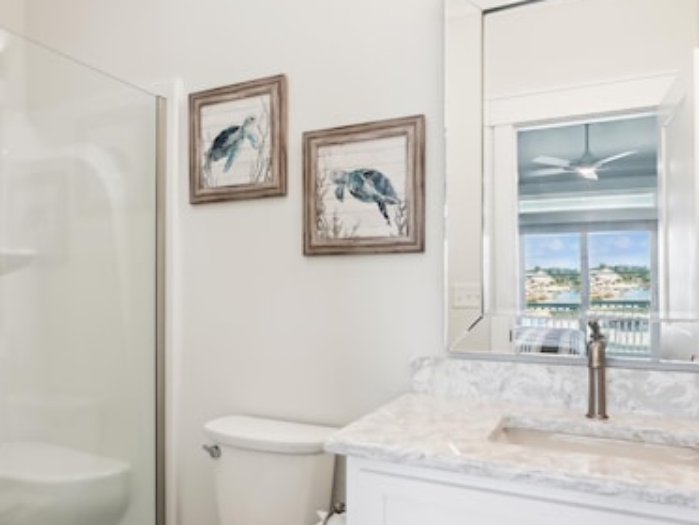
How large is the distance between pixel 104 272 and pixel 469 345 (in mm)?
1181

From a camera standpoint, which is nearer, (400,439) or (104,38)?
(400,439)

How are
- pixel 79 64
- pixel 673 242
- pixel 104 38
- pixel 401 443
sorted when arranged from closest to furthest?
1. pixel 401 443
2. pixel 673 242
3. pixel 79 64
4. pixel 104 38

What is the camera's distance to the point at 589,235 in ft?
4.92

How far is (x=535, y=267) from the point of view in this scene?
154 cm

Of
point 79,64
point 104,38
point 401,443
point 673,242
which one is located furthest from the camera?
point 104,38

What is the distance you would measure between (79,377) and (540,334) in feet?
4.53

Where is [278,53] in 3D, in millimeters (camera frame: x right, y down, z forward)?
(-230, -657, 1851)

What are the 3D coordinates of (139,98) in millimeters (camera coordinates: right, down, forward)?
(-731, -566, 1983)

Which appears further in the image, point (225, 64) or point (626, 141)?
point (225, 64)

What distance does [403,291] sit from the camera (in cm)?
166

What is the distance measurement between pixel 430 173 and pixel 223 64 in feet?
2.68

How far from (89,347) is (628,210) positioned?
1598 millimetres

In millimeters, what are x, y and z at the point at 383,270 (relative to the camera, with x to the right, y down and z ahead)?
(93, 27, 1687)

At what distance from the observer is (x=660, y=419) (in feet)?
4.52

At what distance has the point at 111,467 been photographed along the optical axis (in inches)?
73.2

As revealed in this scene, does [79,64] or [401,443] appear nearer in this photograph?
[401,443]

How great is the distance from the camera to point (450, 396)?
1560 mm

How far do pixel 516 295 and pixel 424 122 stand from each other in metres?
0.53

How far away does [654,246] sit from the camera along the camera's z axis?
1440 millimetres

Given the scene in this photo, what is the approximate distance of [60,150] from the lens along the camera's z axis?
1750 mm

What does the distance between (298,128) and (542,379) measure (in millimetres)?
1006

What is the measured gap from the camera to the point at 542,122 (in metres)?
1.55
